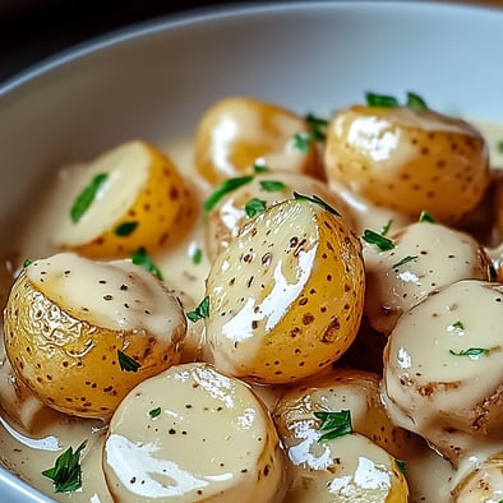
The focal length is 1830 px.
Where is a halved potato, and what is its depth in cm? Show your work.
Pixel: (285, 294)
Endpoints: (247, 377), (327, 206)
Size in the image = sqrt((327 - 247)^2 + (377 - 206)^2) = 189 px
Physical size: about 3.9 cm
Distance from the camera = focal length * physical size / size in the image = 1830 * 3.9 / 189 = 37.8 cm
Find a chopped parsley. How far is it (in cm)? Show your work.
Pixel: (67, 470)
Endpoints: (56, 492), (83, 441)
Size in the image = sqrt((83 - 56)^2 + (492 - 441)^2) = 58 px
Physical size: about 1.2 cm
Distance from the camera = focal length * physical size / size in the image = 1830 * 1.2 / 58 = 37.9 cm
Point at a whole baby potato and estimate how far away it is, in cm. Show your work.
Pixel: (407, 160)
Endpoints: (326, 142), (488, 180)
Size in the image = sqrt((488 - 326)^2 + (180 - 142)^2) = 166 px
Physical size: about 4.0 cm
Distance from the camera = focal length * physical size / size in the image = 1830 * 4.0 / 166 = 44.1 cm
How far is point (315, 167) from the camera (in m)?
0.473
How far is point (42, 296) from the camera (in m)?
0.390
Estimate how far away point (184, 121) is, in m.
0.532
